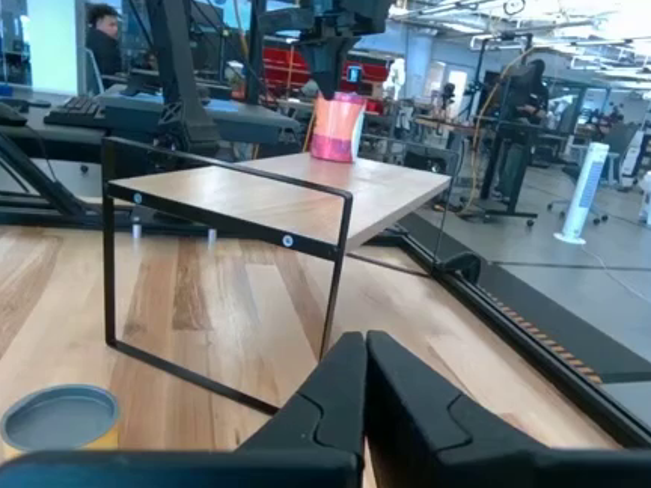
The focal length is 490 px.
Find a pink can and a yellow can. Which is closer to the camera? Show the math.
Pink can: pixel (335, 125), depth: about 62.0 cm
Yellow can: pixel (59, 422), depth: about 29.9 cm
Compare the depths: 29.9 < 62.0
Closer to the camera: yellow can
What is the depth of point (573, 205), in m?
4.009
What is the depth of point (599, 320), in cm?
273.6
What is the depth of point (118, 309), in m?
0.493
